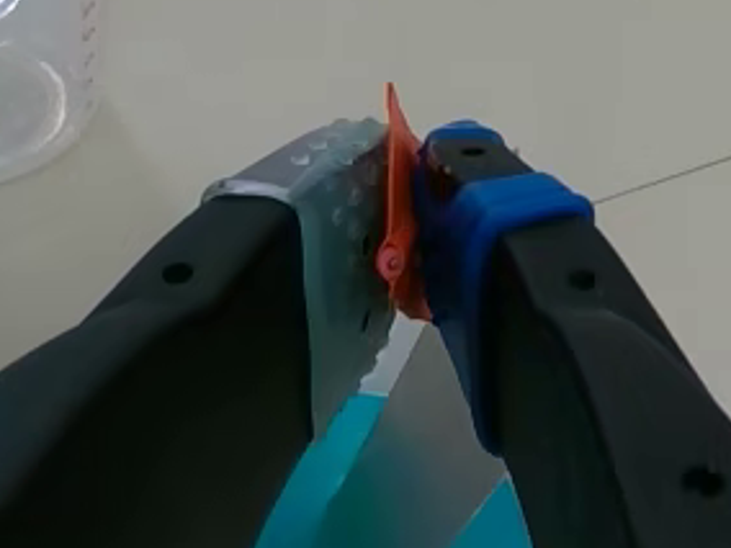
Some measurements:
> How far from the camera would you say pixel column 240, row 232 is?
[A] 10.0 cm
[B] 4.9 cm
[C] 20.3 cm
A
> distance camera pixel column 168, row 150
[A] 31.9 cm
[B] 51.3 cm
A
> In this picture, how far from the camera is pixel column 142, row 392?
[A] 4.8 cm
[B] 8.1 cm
B
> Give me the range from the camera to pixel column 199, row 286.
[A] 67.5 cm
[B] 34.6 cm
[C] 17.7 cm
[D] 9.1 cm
D
